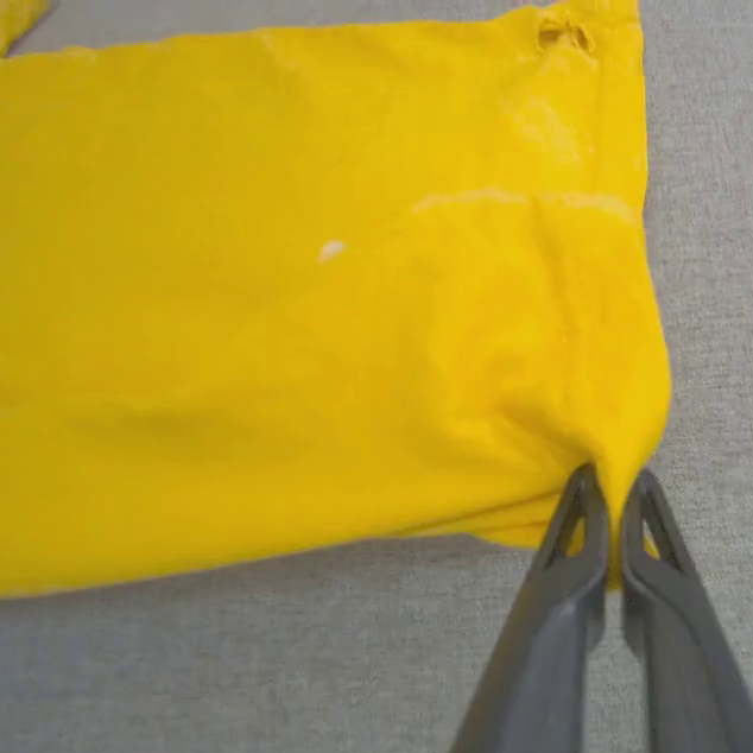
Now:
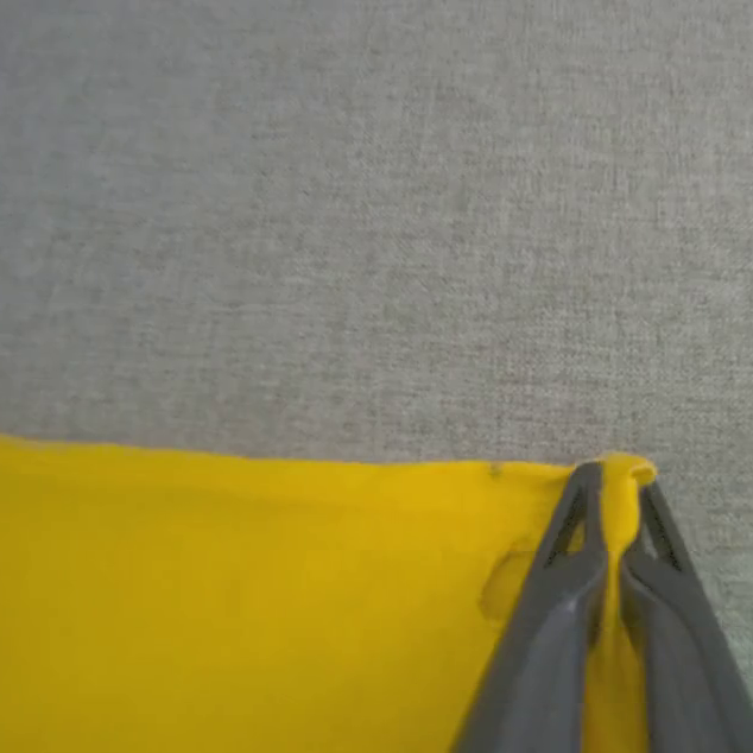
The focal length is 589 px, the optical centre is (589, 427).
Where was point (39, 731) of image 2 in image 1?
[354, 224]
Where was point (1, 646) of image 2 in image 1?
[332, 200]
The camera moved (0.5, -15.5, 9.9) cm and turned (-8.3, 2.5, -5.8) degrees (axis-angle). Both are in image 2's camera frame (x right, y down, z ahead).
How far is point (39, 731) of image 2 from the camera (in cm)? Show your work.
Same point in image 1: (354, 224)
Lens distortion: too large to triangulate
Estimated depth ≈ 8.8 cm
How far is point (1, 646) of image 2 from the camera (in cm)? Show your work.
Same point in image 1: (332, 200)
Lens distortion: too large to triangulate
Estimated depth ≈ 9.0 cm
